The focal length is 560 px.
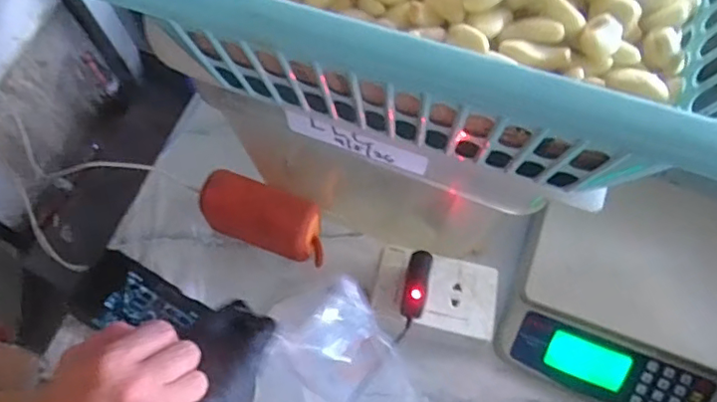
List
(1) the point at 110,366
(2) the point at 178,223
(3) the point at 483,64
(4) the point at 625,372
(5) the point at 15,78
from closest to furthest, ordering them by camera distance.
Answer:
(3) the point at 483,64, (1) the point at 110,366, (4) the point at 625,372, (2) the point at 178,223, (5) the point at 15,78

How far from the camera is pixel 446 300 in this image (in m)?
0.553

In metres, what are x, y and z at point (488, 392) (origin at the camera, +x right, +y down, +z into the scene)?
(0.133, 0.196, 0.575)

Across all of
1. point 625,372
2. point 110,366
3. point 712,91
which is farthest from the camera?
point 625,372

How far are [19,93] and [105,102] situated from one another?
0.846 feet

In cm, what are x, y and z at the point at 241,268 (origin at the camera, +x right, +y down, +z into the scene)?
(-12.7, 7.3, 61.1)

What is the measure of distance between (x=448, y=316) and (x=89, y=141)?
1.119 metres

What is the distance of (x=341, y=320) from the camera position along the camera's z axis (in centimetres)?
45.7

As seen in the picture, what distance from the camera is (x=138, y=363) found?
1.146ft

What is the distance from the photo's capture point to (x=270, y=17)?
186mm

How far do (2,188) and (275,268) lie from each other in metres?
0.885

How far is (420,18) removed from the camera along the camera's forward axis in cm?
26.9

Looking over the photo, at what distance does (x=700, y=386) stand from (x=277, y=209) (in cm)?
44.1

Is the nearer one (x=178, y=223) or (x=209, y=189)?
(x=209, y=189)

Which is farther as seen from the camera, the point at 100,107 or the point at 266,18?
the point at 100,107

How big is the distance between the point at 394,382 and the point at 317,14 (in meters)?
0.415

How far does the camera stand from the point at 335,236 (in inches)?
24.99

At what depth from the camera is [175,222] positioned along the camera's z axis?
24.80 inches

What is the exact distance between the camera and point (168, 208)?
0.635 m

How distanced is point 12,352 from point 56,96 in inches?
39.01

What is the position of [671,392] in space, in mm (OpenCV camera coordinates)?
(304, 186, 548)

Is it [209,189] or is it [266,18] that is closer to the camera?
[266,18]

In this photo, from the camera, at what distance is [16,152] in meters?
1.195
